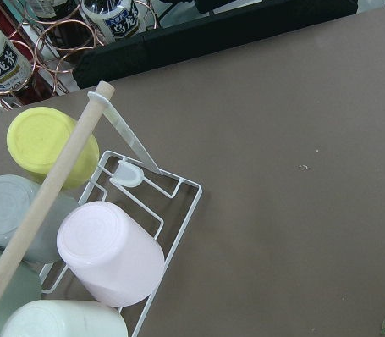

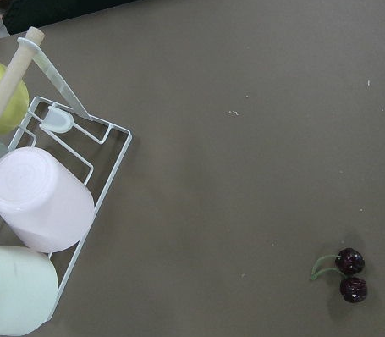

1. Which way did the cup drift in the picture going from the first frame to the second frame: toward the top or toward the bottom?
Toward the top.
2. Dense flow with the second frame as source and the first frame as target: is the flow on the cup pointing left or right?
Right.
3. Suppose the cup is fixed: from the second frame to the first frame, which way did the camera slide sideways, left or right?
Left.
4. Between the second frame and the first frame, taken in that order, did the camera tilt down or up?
Up.
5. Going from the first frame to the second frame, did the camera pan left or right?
Right.
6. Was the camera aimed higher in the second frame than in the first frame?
No.
